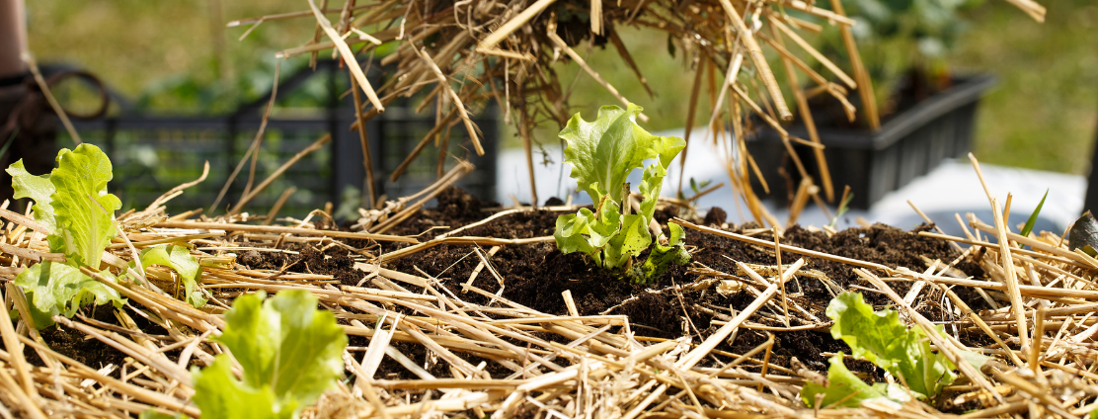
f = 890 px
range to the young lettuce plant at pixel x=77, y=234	491 millimeters
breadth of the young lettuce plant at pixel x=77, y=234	97 millimeters
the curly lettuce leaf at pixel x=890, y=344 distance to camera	466 millimeters
